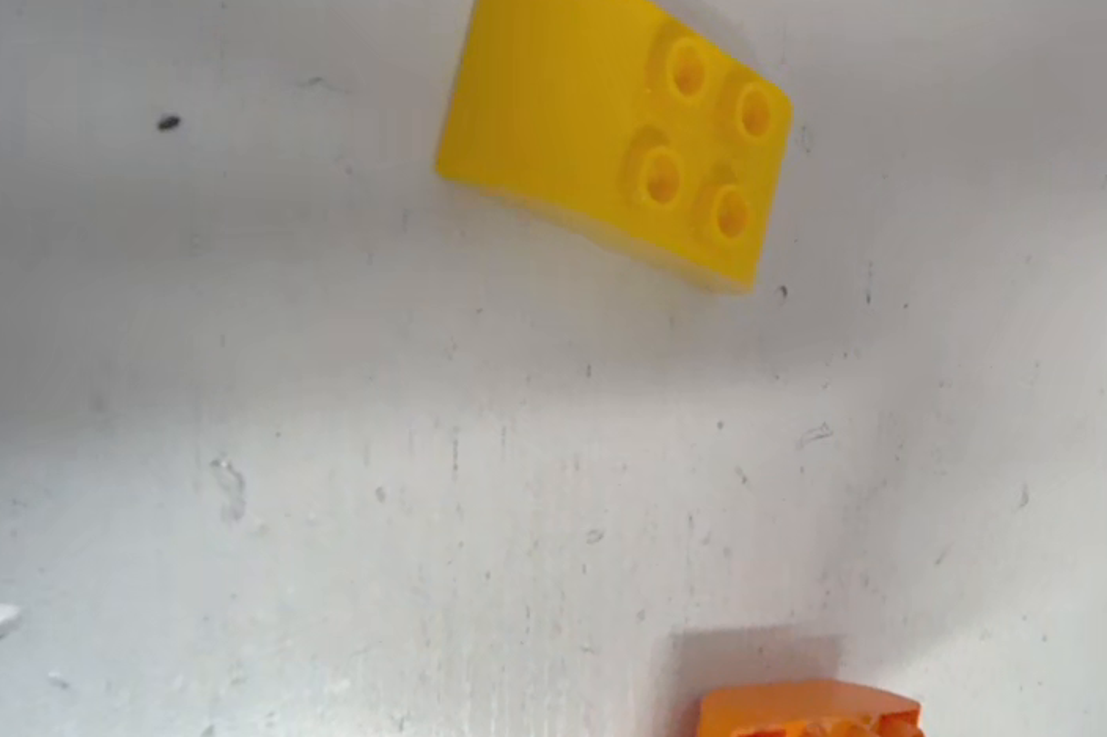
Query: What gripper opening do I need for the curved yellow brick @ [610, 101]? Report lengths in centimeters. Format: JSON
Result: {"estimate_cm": 3.5}
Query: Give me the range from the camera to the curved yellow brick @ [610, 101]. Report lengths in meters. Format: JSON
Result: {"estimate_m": 0.162}
